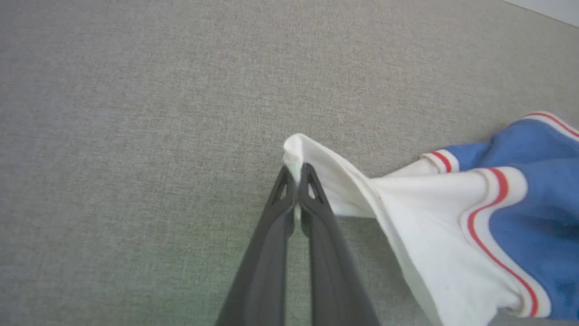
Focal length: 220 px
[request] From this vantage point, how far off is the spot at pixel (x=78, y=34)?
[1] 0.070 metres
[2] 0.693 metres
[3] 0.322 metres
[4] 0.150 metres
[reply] 4
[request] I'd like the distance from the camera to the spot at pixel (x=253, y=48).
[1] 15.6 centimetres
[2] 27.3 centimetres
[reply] 1
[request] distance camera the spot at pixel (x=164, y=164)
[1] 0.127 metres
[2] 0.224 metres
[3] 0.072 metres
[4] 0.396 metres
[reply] 1
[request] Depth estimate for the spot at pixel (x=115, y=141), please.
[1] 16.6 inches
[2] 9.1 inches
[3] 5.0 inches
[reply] 3
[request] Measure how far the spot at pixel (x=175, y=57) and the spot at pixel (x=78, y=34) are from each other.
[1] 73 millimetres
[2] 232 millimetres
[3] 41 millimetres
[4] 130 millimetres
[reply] 1
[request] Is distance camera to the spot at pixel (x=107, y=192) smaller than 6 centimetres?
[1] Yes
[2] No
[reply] 2
